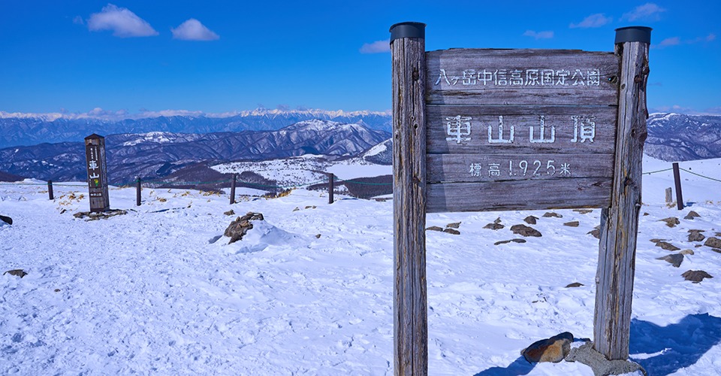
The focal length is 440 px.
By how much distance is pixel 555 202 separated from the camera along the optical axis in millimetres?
3902

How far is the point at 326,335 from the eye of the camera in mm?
5520

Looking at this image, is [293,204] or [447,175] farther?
[293,204]

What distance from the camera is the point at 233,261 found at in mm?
8977

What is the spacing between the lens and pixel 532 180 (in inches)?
151

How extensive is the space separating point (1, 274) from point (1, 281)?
58cm

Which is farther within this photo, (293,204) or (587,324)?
(293,204)

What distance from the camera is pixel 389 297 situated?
6848 mm

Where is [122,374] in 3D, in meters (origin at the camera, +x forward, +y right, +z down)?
(4.62, -2.51, 1.96)

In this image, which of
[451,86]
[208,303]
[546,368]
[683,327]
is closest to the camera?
[451,86]

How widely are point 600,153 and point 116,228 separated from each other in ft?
42.3

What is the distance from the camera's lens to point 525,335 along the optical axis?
537 cm

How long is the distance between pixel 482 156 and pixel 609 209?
4.48ft

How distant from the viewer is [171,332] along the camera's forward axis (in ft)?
18.7

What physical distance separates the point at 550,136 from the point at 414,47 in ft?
4.73

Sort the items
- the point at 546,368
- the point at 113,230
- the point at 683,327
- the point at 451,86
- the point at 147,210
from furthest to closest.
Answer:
the point at 147,210, the point at 113,230, the point at 683,327, the point at 546,368, the point at 451,86

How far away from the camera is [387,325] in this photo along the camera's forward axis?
579 centimetres

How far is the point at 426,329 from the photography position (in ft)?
12.2

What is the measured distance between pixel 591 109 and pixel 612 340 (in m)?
2.17

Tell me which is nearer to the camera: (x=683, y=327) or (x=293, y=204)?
(x=683, y=327)

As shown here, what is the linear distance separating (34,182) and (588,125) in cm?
3528

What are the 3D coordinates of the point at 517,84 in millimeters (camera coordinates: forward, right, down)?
(3686, 1314, -867)

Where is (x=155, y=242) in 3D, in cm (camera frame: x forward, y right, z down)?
(1077, -502, 134)
